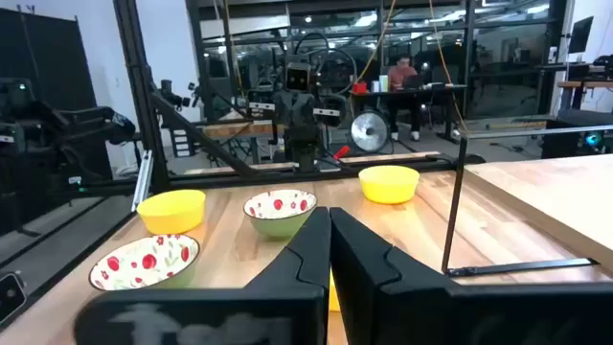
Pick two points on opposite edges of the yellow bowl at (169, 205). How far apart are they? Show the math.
Physical size: about 10.8 cm
Edges: (139, 213), (203, 210)
Apparent size = sqrt((203 - 139)^2 + (213 - 210)^2) = 64 px
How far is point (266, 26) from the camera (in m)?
4.013
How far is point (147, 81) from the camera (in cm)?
70.0
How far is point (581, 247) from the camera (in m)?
0.191
